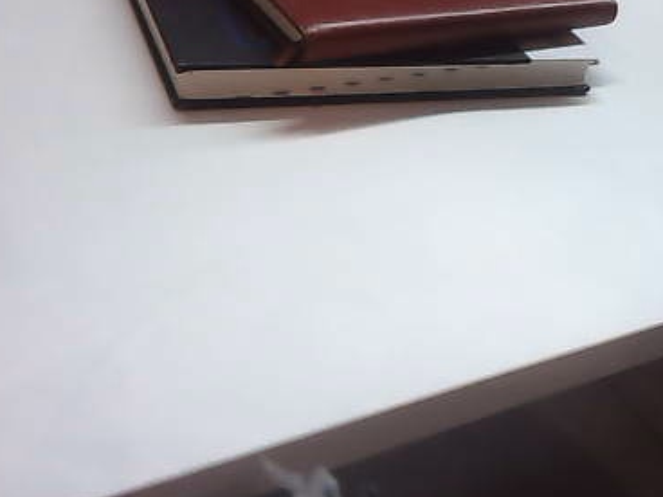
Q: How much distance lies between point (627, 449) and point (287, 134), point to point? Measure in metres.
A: 1.028 m
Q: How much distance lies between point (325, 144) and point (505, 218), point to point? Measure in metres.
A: 0.091 m
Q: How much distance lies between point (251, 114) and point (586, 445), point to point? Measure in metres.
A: 0.996 m
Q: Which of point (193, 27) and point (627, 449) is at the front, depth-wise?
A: point (193, 27)
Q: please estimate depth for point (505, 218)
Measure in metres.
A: 0.362 m
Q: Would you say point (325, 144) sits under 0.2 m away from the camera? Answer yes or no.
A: no
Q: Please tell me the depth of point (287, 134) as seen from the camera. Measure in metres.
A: 0.383 m
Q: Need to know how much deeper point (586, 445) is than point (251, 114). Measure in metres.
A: 0.829 m
